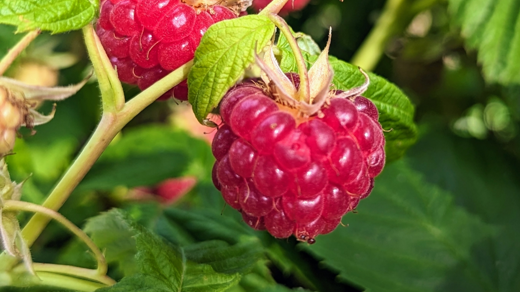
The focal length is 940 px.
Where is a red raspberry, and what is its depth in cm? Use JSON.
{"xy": [296, 161], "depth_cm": 11.0}
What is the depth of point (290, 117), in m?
0.112
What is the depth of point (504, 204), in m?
0.170
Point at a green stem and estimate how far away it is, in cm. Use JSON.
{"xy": [48, 281], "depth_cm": 11.7}
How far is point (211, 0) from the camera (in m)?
0.117
